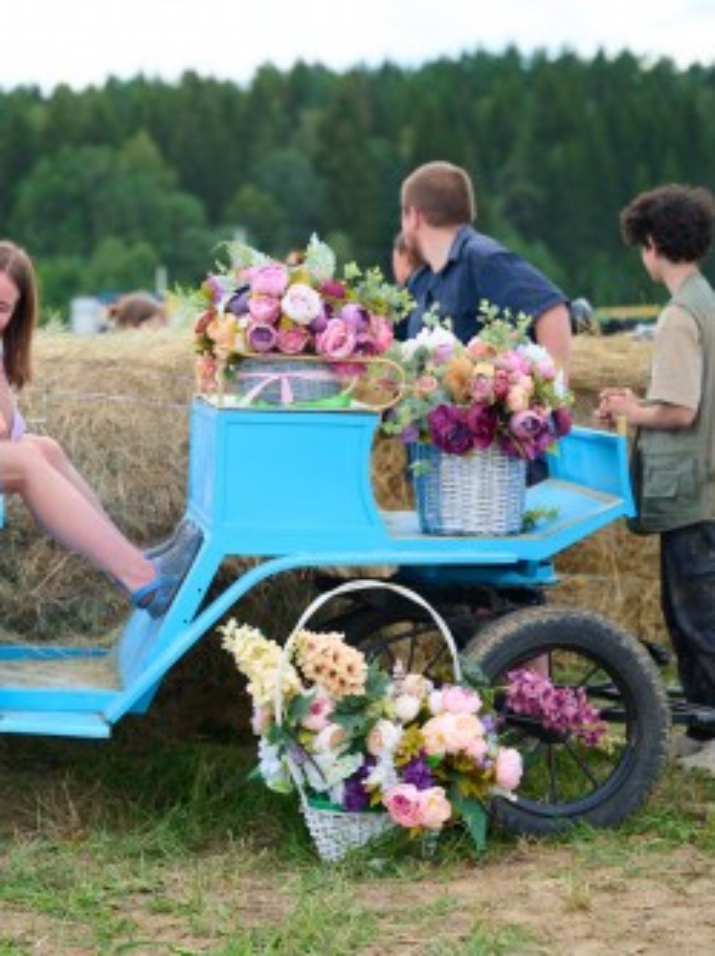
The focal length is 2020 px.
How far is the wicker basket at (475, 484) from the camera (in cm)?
569.1
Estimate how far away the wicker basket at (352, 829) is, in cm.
542.2
